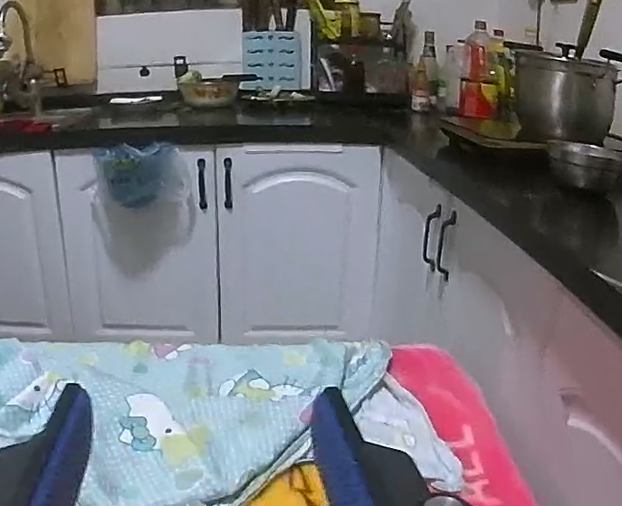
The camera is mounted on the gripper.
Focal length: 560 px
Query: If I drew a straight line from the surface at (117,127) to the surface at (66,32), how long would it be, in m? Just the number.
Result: 0.650
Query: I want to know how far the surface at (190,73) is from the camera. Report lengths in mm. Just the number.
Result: 1612
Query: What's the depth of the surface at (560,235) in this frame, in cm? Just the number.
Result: 56.9
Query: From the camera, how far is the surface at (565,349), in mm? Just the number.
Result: 560
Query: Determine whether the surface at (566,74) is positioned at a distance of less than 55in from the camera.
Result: Yep.
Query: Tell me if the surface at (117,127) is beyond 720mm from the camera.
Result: Yep.
